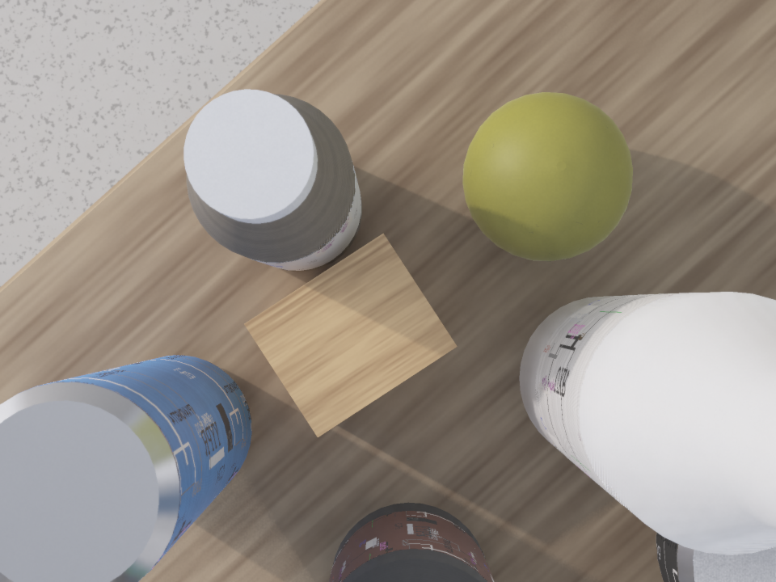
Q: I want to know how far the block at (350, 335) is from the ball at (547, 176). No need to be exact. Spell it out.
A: eight centimetres
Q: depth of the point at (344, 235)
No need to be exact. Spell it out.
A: thirty-one centimetres
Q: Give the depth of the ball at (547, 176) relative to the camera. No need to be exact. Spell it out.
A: thirty-one centimetres
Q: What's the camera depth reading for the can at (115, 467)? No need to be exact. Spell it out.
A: twenty-three centimetres
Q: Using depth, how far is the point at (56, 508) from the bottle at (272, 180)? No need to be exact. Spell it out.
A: nine centimetres
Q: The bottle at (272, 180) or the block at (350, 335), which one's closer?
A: the bottle
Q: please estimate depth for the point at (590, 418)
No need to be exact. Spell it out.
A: twenty-four centimetres
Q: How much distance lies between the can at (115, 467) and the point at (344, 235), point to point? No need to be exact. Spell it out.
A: eleven centimetres
